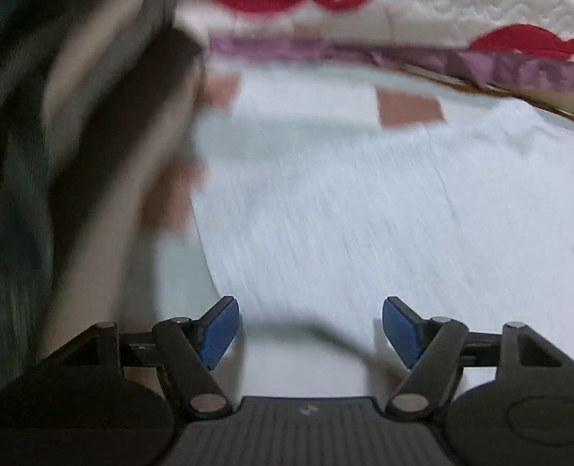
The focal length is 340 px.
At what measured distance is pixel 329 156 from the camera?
0.23 m

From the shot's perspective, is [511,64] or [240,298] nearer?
[240,298]

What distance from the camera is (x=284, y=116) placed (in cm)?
25.6

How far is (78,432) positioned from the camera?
4.7 centimetres

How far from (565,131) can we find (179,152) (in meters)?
0.38

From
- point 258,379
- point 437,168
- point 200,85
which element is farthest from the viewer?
point 200,85

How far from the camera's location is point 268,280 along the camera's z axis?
7.24 inches

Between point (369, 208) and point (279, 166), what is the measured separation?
0.07 meters

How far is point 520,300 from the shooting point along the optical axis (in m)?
0.17

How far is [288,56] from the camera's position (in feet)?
1.01

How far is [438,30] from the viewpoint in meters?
0.30

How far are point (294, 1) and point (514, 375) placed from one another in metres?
0.37

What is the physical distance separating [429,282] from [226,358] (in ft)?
0.38

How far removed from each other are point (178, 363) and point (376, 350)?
0.11 m

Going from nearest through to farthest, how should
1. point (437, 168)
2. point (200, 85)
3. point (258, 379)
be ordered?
point (258, 379) < point (437, 168) < point (200, 85)

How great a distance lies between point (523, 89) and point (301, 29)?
27.2 cm

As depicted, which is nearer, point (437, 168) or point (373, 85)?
point (437, 168)

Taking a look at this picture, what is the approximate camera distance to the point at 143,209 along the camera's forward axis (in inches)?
8.19

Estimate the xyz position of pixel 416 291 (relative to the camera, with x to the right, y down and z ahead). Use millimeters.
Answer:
(71, 32, 179)

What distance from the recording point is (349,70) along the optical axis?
296 millimetres

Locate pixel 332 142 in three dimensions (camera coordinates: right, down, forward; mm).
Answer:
(32, -65, 242)

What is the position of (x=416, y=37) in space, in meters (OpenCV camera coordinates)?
(0.136, -0.211, 0.312)
